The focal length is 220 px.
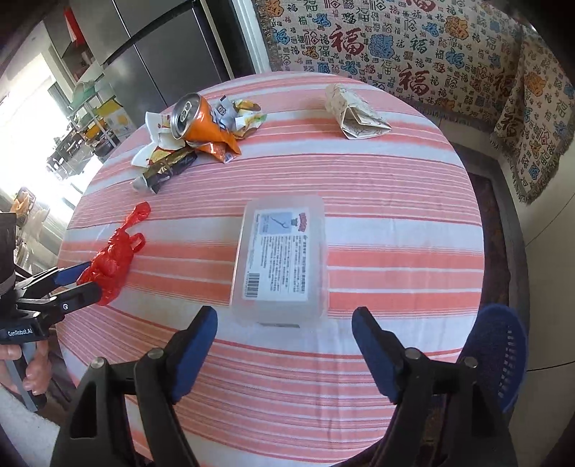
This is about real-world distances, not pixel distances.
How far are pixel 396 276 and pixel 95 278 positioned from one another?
264mm

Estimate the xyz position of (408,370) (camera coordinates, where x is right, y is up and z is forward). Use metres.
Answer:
(0.046, -0.045, 0.063)

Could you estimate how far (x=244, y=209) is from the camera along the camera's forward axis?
0.622ft

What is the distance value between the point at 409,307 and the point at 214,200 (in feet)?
0.67

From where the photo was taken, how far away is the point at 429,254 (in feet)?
0.49

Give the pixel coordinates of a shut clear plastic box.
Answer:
(282,257)

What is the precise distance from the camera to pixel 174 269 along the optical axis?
18.8cm

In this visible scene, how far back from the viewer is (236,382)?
0.13 metres

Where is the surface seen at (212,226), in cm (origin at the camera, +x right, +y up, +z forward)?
(-6.7, 2.0, 20.2)

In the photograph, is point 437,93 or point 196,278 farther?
point 437,93

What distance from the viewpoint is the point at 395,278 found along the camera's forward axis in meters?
0.15

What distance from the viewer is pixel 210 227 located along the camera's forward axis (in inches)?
7.97

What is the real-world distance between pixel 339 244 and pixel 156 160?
25.3 centimetres

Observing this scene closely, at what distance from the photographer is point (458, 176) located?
0.18 meters

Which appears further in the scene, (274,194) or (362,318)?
(274,194)

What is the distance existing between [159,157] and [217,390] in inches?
10.97

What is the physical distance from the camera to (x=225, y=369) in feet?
0.46

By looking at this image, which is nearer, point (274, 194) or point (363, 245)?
point (363, 245)
